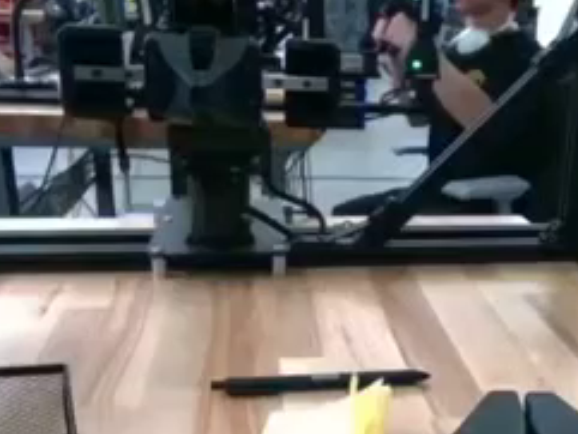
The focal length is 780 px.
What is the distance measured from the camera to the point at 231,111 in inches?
23.94

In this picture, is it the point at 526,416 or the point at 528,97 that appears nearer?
the point at 526,416

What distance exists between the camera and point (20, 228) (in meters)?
0.810

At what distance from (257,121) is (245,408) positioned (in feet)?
0.750

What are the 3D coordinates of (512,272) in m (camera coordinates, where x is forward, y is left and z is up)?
(0.730, -0.215, -0.052)

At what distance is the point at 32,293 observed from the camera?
0.692m

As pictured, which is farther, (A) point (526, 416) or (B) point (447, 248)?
(B) point (447, 248)

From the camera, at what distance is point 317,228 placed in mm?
778

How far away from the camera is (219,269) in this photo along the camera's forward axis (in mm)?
736

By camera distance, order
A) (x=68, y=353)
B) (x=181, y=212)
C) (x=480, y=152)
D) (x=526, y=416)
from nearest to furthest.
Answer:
(x=526, y=416), (x=68, y=353), (x=480, y=152), (x=181, y=212)

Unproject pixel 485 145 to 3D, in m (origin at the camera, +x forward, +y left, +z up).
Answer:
(0.739, -0.189, 0.071)

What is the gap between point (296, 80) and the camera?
564 millimetres

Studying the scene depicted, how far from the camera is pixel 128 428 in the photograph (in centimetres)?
47.5

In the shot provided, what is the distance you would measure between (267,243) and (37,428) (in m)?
0.323

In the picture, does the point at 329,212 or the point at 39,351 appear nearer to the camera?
the point at 39,351

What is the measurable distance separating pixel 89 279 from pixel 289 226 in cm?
18.3

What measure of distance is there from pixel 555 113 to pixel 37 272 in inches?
19.74

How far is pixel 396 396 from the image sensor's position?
1.625 feet

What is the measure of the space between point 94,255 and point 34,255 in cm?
4.9

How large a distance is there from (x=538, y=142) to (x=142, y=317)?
1.361 feet

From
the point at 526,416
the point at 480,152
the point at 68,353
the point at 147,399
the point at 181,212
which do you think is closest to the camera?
the point at 526,416

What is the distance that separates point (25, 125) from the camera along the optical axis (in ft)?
5.530

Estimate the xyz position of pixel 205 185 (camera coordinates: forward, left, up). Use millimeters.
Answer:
(734, 71, 26)
